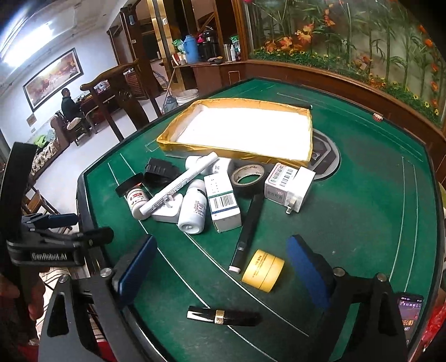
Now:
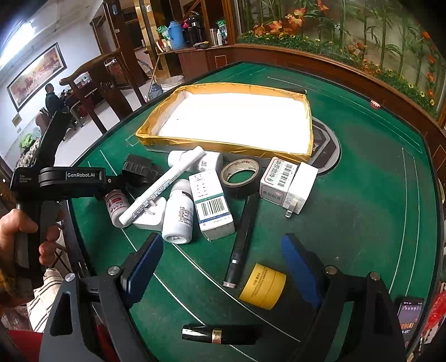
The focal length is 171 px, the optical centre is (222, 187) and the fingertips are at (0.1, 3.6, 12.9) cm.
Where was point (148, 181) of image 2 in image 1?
[168, 180]
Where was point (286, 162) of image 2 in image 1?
[288, 167]
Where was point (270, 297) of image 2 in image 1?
[269, 278]
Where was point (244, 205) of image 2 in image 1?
[250, 203]
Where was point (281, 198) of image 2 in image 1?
[283, 197]
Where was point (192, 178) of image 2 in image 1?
[206, 178]
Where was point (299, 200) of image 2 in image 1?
[297, 198]
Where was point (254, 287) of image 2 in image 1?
[255, 268]
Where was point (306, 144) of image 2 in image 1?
[306, 152]
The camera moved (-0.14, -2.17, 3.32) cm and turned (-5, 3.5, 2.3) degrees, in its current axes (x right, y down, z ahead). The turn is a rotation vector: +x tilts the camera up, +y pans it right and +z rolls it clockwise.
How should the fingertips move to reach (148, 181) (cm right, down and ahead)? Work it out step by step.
Same point in image 1: (168, 180)
Lens distortion: small
Without the rotation = (168, 180) rotated by (5, -3.5, -2.3) degrees = (155, 167)
Shift in y = 167 - 181 = -14 px
Pixels from centre = 167 - 187 = -20 px
Depth = (focal length * move down - pixels from centre * move ahead) / shift = (171 * (-2.17) - (-20) * 3.32) / (-14) = (-371.07 - (-66.4)) / (-14) = -304.67 / (-14) = 21.8 cm
Right of the camera ≈ -10.1 cm
Down from the camera ≈ -0.8 cm
Offset = (right, down, depth) - fingertips = (-10.1, -0.8, 21.8) - (0.1, 3.6, 12.9) = (-10.2, -4.4, 8.9) cm
Between the fingers? no
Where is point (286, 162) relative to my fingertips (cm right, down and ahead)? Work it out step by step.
Same point in image 1: (288, 167)
Lens distortion: small
Without the rotation = (288, 167) rotated by (5, -3.5, -2.3) degrees = (276, 150)
Shift in y = 150 - 162 = -12 px
Pixels from centre = 150 - 187 = -37 px
Depth = (focal length * move down - pixels from centre * move ahead) / shift = (171 * (-2.17) - (-37) * 3.32) / (-12) = (-371.07 - (-122.84)) / (-12) = -248.23 / (-12) = 20.7 cm
Right of the camera ≈ 8.2 cm
Down from the camera ≈ -3.1 cm
Offset = (right, down, depth) - fingertips = (8.2, -3.1, 20.7) - (0.1, 3.6, 12.9) = (8.1, -6.7, 7.8) cm
Between the fingers? no
